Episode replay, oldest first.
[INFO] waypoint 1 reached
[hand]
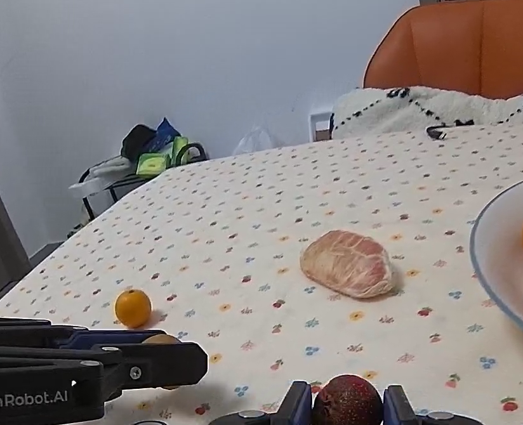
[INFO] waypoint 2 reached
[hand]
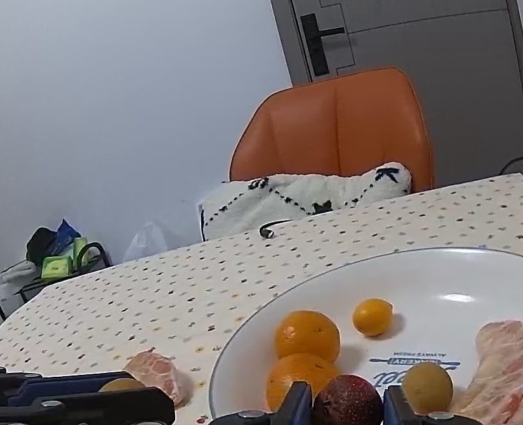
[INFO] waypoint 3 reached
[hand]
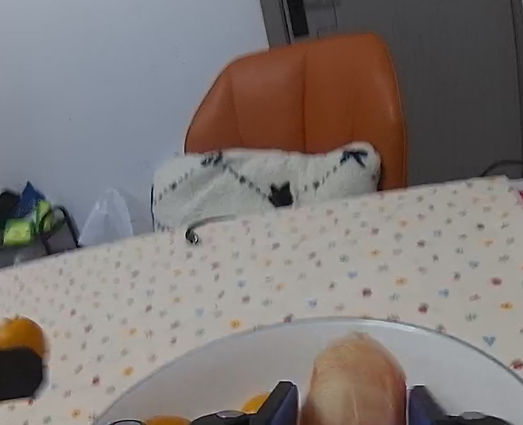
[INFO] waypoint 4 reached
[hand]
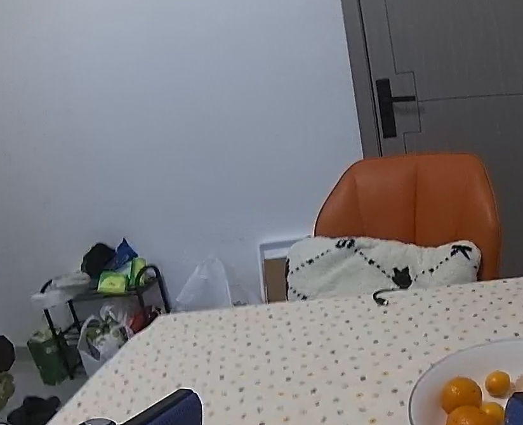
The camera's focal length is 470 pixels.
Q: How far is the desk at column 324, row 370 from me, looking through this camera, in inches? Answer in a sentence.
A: In this image, the depth of the desk at column 324, row 370 is roughly 20.8 inches.
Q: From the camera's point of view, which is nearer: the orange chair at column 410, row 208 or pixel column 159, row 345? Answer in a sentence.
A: Comparing the orange chair at column 410, row 208 and pixel column 159, row 345, the smaller distance from the camera belongs to pixel column 159, row 345.
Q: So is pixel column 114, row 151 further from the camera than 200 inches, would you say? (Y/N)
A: N.
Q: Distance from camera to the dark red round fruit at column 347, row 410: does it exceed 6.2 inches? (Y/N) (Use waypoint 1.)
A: N.
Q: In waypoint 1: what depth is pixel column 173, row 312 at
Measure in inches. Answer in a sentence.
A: Along the camera's viewing axis, pixel column 173, row 312 is 12.3 inches out.
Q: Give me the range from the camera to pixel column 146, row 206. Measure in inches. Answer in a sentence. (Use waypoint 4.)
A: Seen from the camera, pixel column 146, row 206 lies at a depth of 85.7 inches.
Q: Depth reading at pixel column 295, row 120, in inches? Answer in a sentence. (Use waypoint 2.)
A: The distance between the lens and pixel column 295, row 120 is 42.1 inches.
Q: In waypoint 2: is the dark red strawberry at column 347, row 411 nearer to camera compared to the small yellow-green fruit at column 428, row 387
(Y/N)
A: Y.
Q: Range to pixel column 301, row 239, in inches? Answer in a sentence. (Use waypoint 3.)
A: Pixel column 301, row 239 has a depth from the camera of 16.7 inches.
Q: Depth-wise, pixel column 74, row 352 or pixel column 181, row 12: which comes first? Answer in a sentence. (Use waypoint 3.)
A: Of pixel column 74, row 352 and pixel column 181, row 12, the shallower in depth is pixel column 74, row 352.
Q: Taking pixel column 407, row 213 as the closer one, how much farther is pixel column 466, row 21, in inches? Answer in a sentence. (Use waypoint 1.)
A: The extra depth of pixel column 466, row 21 over pixel column 407, row 213 is 21.6 inches.
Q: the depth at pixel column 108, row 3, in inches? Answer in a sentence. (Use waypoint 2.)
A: The range from the camera to pixel column 108, row 3 is 69.8 inches.
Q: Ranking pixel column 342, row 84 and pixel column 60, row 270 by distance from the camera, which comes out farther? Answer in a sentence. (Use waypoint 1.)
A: Of pixel column 342, row 84 and pixel column 60, row 270, the one sitting further away is pixel column 342, row 84.
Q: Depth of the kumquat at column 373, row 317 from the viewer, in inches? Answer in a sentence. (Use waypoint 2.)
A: Along the camera's viewing axis, the kumquat at column 373, row 317 is 11.3 inches out.
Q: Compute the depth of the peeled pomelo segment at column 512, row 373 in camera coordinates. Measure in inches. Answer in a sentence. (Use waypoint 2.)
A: Looking through the camera, the peeled pomelo segment at column 512, row 373 is about 7.3 inches away.
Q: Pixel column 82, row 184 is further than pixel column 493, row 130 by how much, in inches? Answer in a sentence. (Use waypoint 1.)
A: Measured from the camera, pixel column 82, row 184 sits behind pixel column 493, row 130 by 64.6 inches.
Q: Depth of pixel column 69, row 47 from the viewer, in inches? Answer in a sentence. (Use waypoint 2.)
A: Pixel column 69, row 47 lies at roughly 73.0 inches from the camera.
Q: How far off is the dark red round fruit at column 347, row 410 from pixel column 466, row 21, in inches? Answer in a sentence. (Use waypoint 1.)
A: The real-world distance between pixel column 466, row 21 and the dark red round fruit at column 347, row 410 is approximately 39.2 inches.
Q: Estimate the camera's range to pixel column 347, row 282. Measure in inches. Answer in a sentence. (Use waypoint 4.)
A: Pixel column 347, row 282 appears at a camera distance of 41.7 inches.
